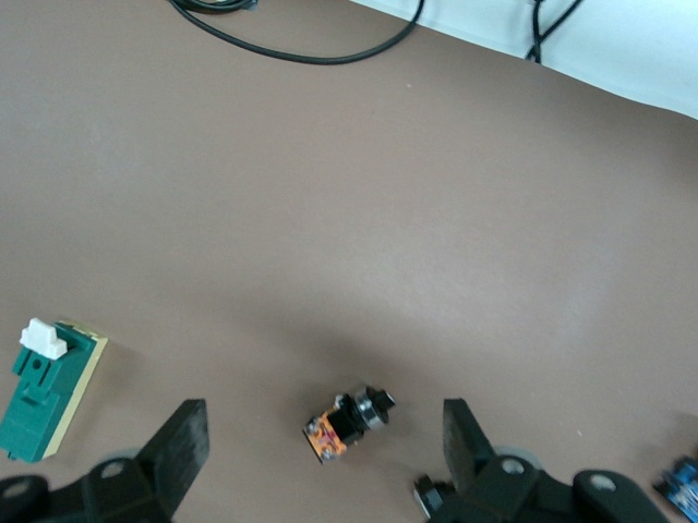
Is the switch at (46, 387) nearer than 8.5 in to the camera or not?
no
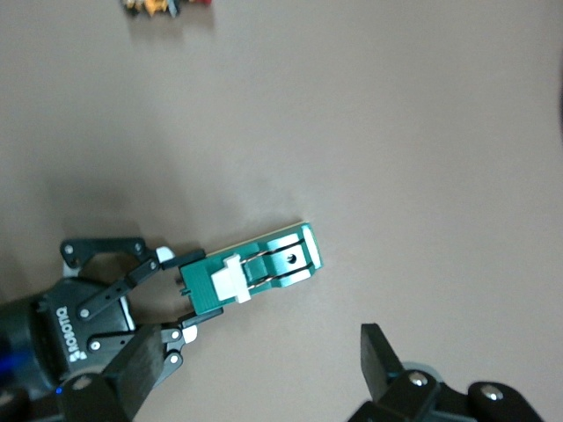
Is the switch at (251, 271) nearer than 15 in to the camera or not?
yes
